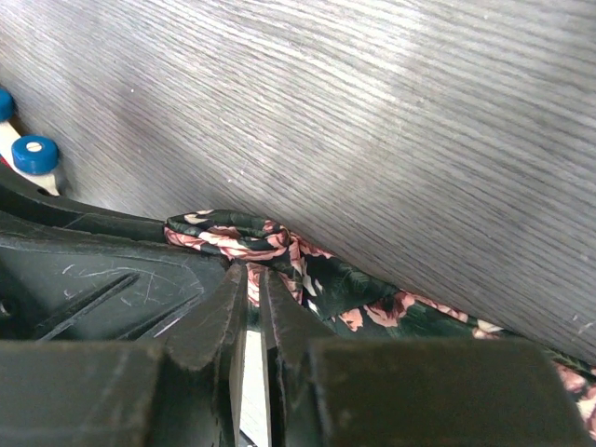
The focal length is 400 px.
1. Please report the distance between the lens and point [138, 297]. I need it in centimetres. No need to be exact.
15 cm.
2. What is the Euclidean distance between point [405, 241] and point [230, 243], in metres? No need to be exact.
0.06 m.
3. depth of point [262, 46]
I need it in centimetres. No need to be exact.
13 cm.
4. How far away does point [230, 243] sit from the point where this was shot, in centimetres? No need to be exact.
15 cm.
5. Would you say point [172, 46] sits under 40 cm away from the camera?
Yes.
